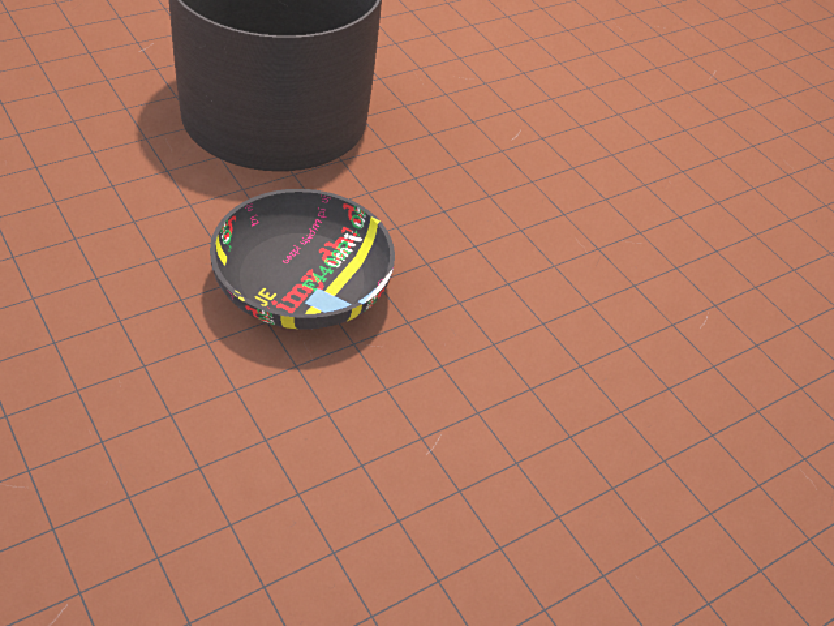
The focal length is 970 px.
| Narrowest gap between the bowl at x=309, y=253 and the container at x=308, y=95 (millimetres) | 50 mm |
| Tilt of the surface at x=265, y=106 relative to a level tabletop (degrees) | 89° |
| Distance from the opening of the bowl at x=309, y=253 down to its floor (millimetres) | 22 mm |
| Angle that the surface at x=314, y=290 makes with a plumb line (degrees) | 90° |
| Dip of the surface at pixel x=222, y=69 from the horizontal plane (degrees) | 90° |
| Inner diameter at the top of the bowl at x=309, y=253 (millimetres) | 99 mm |
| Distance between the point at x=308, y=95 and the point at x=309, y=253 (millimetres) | 100 mm |
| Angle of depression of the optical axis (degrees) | 47° |
